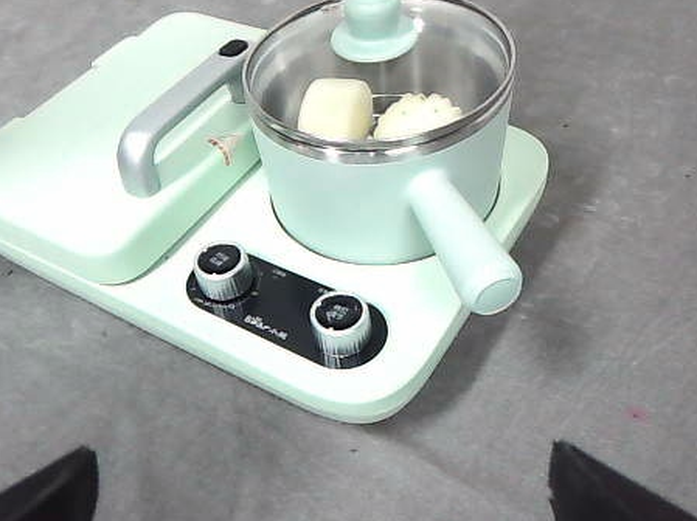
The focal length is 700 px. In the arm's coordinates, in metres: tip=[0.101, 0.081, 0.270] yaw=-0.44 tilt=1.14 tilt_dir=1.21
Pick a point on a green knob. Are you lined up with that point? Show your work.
Green knob: pixel (373, 16)
Where the gripper would land if lowered straight down: below the picture
Gap right in the picture ≈ 0.014 m
Gap up in the picture ≈ 0.303 m
Picture right, in the arm's axes = (cos(yaw), sin(yaw)) = (cos(-0.44), sin(-0.44)) = (0.905, -0.426)
Picture up, in the arm's axes = (-sin(yaw), cos(yaw)) = (0.426, 0.905)
Move = gap right × picture right + gap up × picture up = 0.014 × (0.905, -0.426) + 0.303 × (0.426, 0.905) = (0.142, 0.268) m
Goal = tip + move = (0.101, 0.081) + (0.142, 0.268) = (0.243, 0.349) m
Length of the move = √(0.142² + 0.268²) = 0.303 m
Lined up (within 0.02 m)? 0.303 ≥ 0.02, so no
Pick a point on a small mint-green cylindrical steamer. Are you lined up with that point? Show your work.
Small mint-green cylindrical steamer: pixel (381, 148)
Where the gripper would land if lowered straight down: below the picture
Gap right in the picture ≈ 0.012 m
Gap up in the picture ≈ 0.243 m
Picture right, in the arm's axes = (cos(yaw), sin(yaw)) = (cos(-0.44), sin(-0.44)) = (0.905, -0.426)
Picture up, in the arm's axes = (-sin(yaw), cos(yaw)) = (0.426, 0.905)
Move = gap right × picture right + gap up × picture up = 0.012 × (0.905, -0.426) + 0.243 × (0.426, 0.905) = (0.114, 0.215) m
Goal = tip + move = (0.101, 0.081) + (0.114, 0.215) = (0.215, 0.296) m
Length of the move = √(0.114² + 0.215²) = 0.243 m
Lined up (within 0.02 m)? 0.243 ≥ 0.02, so no
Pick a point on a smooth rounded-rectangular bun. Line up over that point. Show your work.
Smooth rounded-rectangular bun: pixel (337, 107)
Where the gripper would land if lowered straight down: below the picture
Gap right in the picture ≈ -0.014 m
Gap up in the picture ≈ 0.317 m
Picture right, in the arm's axes = (cos(yaw), sin(yaw)) = (cos(-0.44), sin(-0.44)) = (0.905, -0.426)
Picture up, in the arm's axes = (-sin(yaw), cos(yaw)) = (0.426, 0.905)
Move = gap right × picture right + gap up × picture up = -0.014 × (0.905, -0.426) + 0.317 × (0.426, 0.905) = (0.122, 0.293) m
Goal = tip + move = (0.101, 0.081) + (0.122, 0.293) = (0.223, 0.374) m
Length of the move = √(0.122² + 0.293²) = 0.317 m
Lined up already (within 0.02 m)? 0.317 ≥ 0.02, so no
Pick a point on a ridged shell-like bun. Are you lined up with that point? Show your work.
Ridged shell-like bun: pixel (418, 115)
Where the gripper would land if lowered straight down: below the picture
Gap right in the picture ≈ 0.034 m
Gap up in the picture ≈ 0.303 m
Picture right, in the arm's axes = (cos(yaw), sin(yaw)) = (cos(-0.44), sin(-0.44)) = (0.905, -0.426)
Picture up, in the arm's axes = (-sin(yaw), cos(yaw)) = (0.426, 0.905)
Move = gap right × picture right + gap up × picture up = 0.034 × (0.905, -0.426) + 0.303 × (0.426, 0.905) = (0.160, 0.260) m
Goal = tip + move = (0.101, 0.081) + (0.160, 0.260) = (0.261, 0.341) m
Length of the move = √(0.160² + 0.260²) = 0.305 m
Lined up (within 0.02 m)? 0.305 ≥ 0.02, so no
